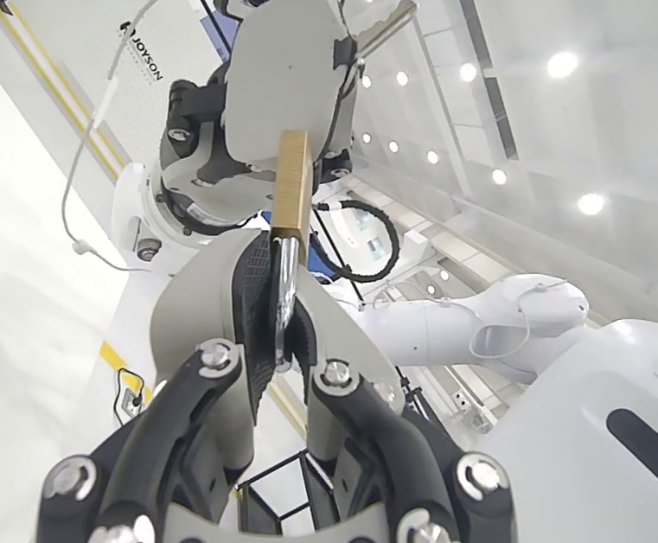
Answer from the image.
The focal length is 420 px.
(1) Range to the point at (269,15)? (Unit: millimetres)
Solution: 135 mm.
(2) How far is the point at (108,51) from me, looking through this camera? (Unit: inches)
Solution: 97.7 in.
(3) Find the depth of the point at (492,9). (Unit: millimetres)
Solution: 4572 mm.
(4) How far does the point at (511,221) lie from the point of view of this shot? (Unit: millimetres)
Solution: 5913 mm.
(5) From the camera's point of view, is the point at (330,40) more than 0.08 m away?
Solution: Yep.
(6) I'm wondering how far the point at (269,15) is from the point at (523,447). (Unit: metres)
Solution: 0.400 m.
